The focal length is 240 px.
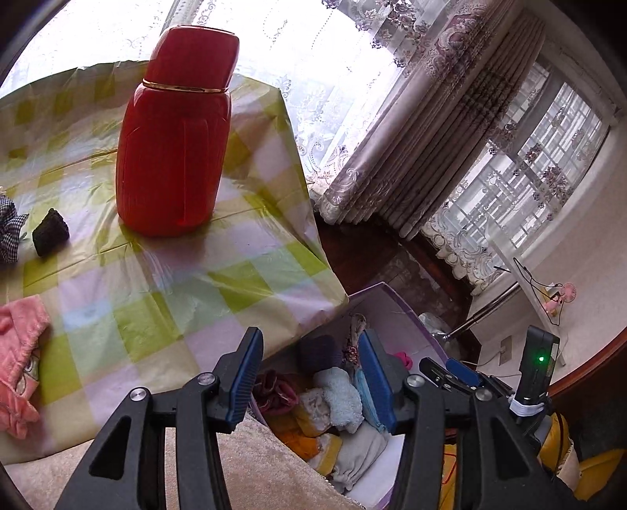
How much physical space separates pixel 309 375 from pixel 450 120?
1724mm

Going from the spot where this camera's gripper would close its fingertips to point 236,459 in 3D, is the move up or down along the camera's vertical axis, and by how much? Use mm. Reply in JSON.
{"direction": "down", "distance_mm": 92}

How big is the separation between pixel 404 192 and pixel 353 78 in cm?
103.6

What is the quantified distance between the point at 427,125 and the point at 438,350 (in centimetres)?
116.0

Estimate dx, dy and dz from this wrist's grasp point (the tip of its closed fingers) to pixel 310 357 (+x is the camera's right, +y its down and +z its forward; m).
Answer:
(0.002, 0.095, 0.218)

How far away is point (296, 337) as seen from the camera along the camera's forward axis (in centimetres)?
24.9

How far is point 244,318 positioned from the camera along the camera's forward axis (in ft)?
0.760

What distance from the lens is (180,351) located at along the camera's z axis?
182 millimetres

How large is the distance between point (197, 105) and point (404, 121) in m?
1.089

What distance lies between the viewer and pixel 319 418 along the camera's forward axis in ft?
0.908

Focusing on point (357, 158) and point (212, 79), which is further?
point (357, 158)

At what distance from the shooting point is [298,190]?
333mm

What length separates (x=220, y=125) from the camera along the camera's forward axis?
0.192m

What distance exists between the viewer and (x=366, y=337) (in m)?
0.105

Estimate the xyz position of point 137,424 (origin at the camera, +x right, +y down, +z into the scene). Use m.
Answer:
(-0.052, 0.047, 0.048)

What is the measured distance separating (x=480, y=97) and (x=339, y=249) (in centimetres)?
146.3

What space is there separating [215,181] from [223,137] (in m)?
0.053

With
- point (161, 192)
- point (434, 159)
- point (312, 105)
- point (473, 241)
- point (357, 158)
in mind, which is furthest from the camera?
point (473, 241)

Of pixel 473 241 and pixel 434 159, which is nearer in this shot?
pixel 434 159

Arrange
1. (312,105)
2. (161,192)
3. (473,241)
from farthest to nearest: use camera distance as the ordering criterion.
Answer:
(473,241)
(312,105)
(161,192)

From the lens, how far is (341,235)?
5.364 ft

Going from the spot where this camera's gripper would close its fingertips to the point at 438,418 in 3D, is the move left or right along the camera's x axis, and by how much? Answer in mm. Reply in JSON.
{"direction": "right", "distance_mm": 38}

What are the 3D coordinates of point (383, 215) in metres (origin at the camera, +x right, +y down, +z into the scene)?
(0.583, -0.434, 1.814)

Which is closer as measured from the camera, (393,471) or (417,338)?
(393,471)

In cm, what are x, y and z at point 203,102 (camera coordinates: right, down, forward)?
(-9.4, -15.0, 16.1)

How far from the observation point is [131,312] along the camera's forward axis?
178 millimetres

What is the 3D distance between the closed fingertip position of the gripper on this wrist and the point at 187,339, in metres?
0.128
